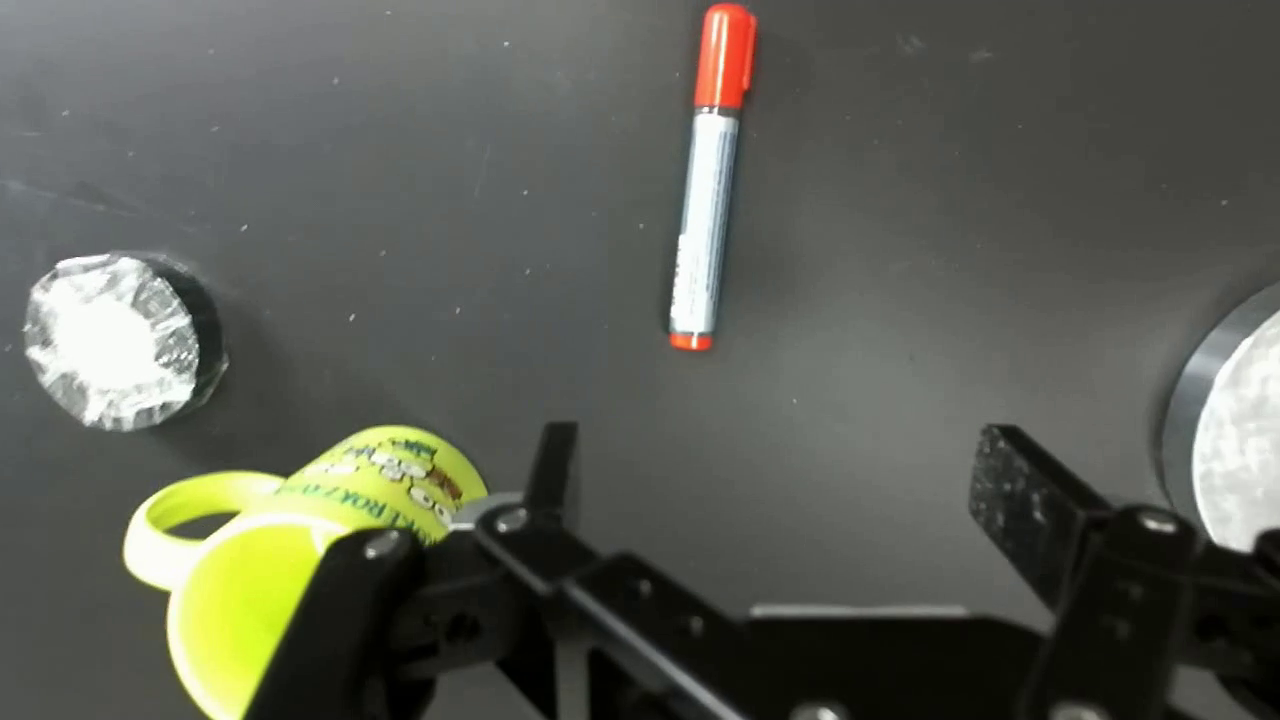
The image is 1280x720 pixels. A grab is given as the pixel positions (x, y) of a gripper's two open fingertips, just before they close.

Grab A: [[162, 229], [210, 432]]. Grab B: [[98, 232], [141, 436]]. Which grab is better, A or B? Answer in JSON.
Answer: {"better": "B", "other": "blocked"}

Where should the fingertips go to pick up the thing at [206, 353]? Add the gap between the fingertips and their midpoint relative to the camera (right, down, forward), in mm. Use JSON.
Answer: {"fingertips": [[126, 230], [143, 436]], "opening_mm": 89, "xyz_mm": [-216, -12, 312]}

